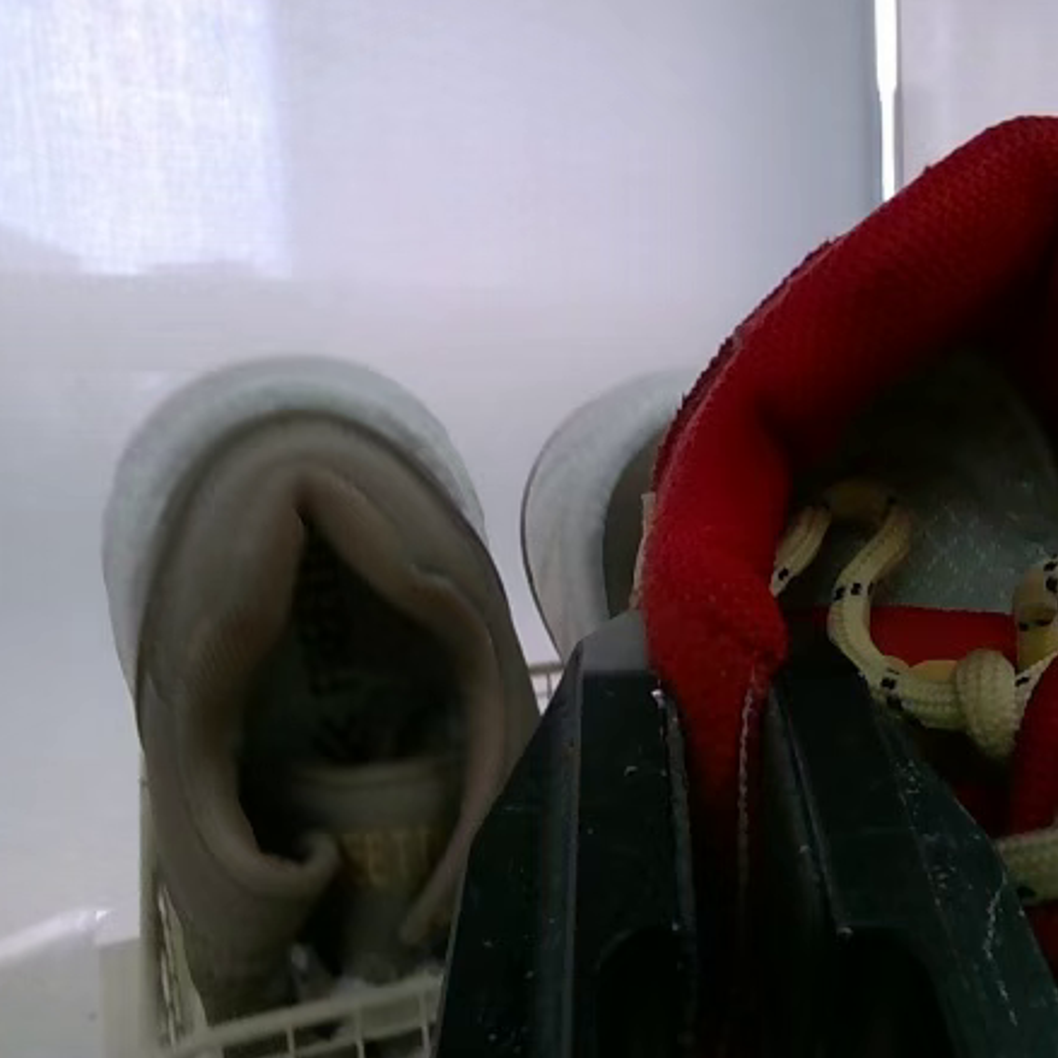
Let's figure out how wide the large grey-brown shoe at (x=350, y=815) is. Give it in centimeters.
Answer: Just about 7.9 cm.
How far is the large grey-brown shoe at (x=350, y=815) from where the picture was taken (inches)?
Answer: About 7.9 in.
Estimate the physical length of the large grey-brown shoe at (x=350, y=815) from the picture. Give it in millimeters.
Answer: close to 134 mm
